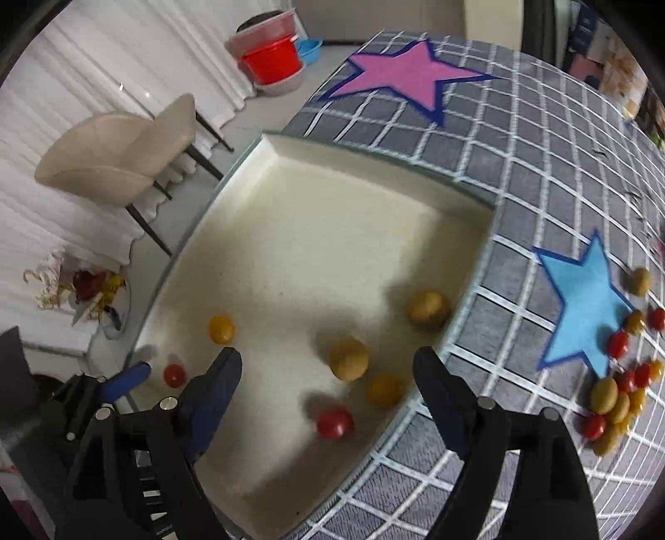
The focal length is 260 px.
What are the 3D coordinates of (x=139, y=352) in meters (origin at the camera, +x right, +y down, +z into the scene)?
(-0.182, 0.067, 0.194)

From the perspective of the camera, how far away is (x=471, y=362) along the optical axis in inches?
5.44

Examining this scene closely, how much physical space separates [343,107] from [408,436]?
0.306 meters

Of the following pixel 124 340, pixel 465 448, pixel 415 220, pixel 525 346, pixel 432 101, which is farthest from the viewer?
pixel 124 340

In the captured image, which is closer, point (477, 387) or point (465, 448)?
point (465, 448)

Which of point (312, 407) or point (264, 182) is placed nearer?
point (312, 407)

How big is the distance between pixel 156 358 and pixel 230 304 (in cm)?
11.1

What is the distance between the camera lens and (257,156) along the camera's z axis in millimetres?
215

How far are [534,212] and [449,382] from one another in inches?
6.52

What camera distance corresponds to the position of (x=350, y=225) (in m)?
0.188

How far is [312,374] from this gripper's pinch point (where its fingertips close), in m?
0.044

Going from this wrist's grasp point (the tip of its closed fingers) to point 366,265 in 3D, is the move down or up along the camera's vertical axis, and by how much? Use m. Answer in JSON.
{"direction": "up", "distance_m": 0.049}

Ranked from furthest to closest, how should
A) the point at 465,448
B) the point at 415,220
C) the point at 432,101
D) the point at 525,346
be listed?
the point at 432,101
the point at 415,220
the point at 525,346
the point at 465,448

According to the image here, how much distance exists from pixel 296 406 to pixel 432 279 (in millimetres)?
126

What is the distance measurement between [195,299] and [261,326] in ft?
0.257

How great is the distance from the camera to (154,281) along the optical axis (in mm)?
1049

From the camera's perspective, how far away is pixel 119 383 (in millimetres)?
141

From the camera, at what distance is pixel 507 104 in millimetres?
177

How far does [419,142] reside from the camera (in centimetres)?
19.1

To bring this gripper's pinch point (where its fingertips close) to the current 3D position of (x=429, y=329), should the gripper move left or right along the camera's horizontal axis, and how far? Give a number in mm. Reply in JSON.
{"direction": "right", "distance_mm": 64}

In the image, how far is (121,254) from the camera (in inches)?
45.34

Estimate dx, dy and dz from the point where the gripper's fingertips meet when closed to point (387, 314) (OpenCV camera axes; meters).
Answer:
(0.038, -0.016, 0.033)

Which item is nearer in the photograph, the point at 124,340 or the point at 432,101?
the point at 432,101

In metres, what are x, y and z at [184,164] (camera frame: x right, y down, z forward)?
(-0.784, -0.656, 1.143)

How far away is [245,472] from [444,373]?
0.177m

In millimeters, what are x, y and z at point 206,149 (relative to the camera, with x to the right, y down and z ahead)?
(-650, -724, 1138)

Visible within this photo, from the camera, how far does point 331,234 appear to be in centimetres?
19.0
